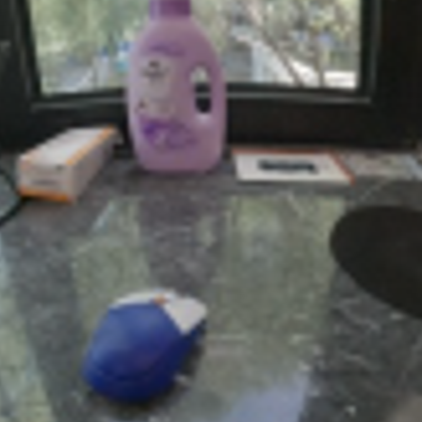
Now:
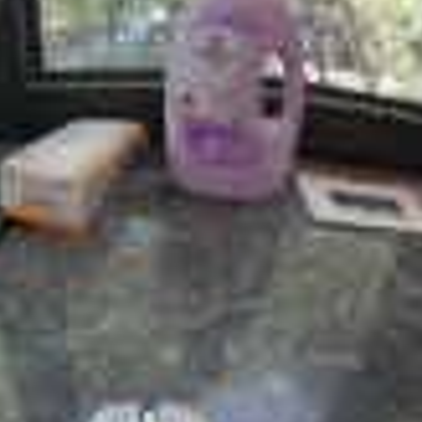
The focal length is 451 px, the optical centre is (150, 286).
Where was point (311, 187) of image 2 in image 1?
[243, 160]
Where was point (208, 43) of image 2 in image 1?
[150, 66]
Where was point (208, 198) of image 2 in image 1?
[164, 174]
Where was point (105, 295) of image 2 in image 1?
[88, 233]
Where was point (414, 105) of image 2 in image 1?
[334, 89]
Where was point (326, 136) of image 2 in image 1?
[260, 123]
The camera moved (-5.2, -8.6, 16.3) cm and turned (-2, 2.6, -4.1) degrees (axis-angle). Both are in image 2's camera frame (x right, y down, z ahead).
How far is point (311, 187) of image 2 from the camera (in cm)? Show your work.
Match in image 1: (243, 160)
Lens distortion: too large to triangulate
Estimated depth ≈ 44.9 cm
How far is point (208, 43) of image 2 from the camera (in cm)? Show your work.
Match in image 1: (150, 66)
Lens distortion: too large to triangulate
Estimated depth ≈ 33.9 cm
